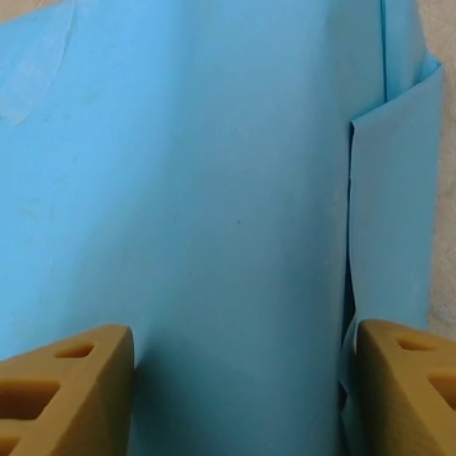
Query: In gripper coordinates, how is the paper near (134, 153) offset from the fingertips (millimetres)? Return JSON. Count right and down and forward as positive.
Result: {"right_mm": -25, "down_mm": -24, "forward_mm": 33}
